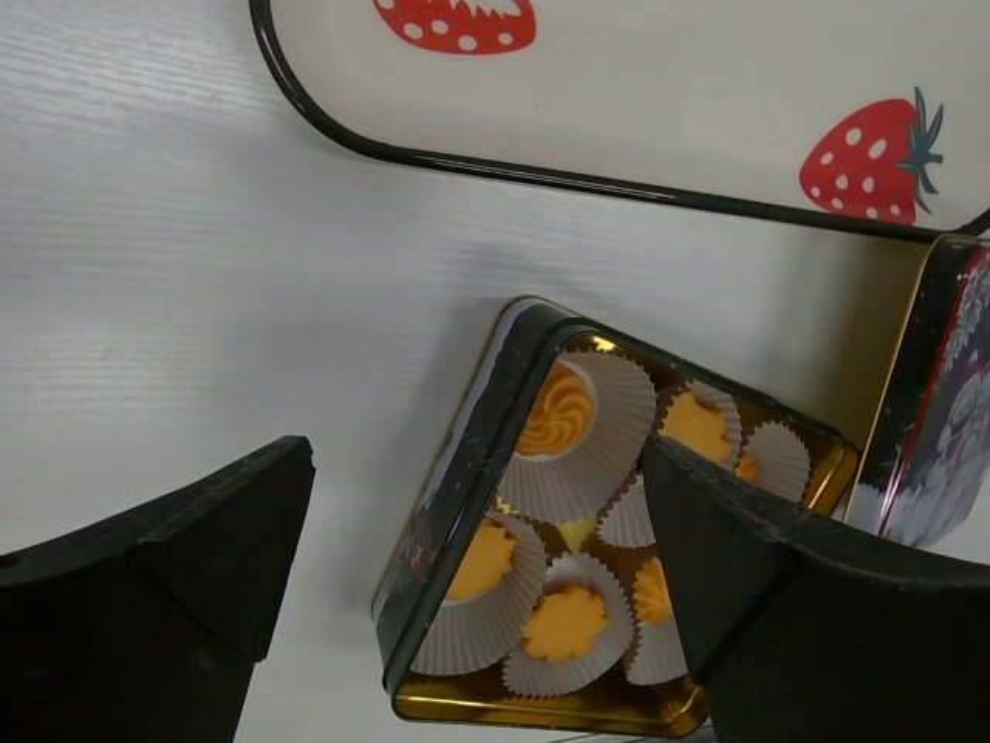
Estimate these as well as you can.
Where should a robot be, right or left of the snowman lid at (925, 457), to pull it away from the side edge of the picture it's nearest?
Left.
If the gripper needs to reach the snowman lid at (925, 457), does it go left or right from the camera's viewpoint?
Right.
